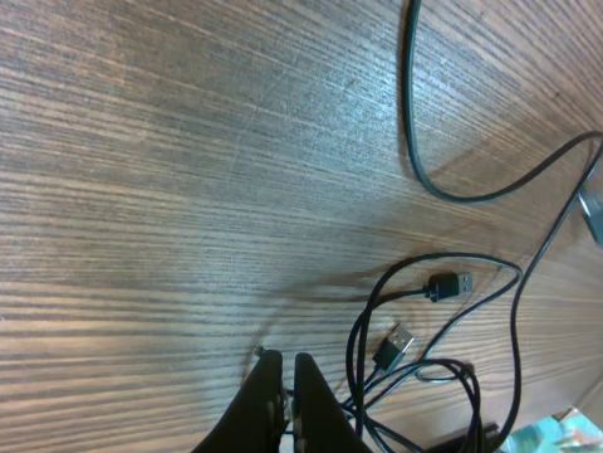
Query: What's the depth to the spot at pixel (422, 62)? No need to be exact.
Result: 15 centimetres.
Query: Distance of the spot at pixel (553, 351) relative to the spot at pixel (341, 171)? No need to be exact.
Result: 46 centimetres.
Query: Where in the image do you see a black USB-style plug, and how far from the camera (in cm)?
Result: (450, 286), 25 centimetres
